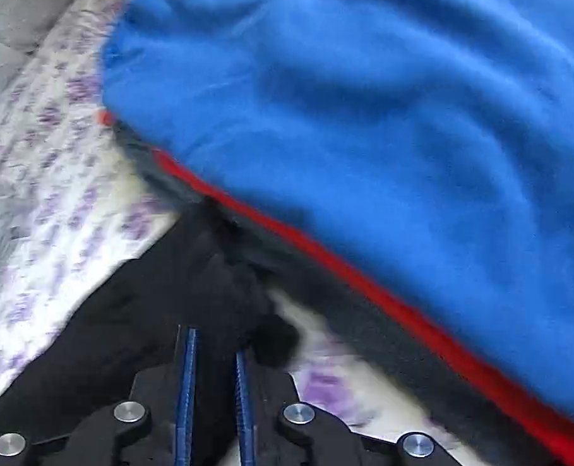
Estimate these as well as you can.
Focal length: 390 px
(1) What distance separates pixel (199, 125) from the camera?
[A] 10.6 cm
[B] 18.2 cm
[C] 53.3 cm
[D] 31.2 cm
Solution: [B]
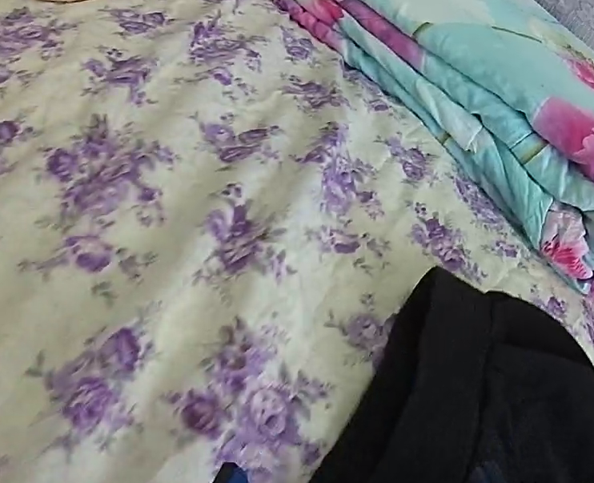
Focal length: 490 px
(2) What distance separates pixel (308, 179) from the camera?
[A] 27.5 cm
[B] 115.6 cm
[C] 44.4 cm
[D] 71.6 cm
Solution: [A]
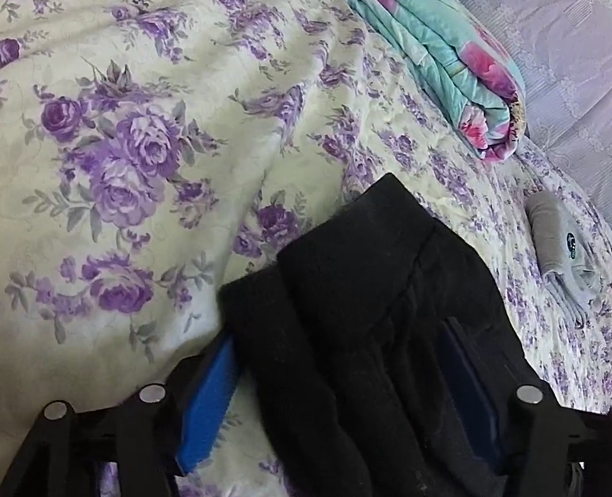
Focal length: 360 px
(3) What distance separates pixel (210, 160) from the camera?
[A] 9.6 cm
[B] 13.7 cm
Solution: [B]
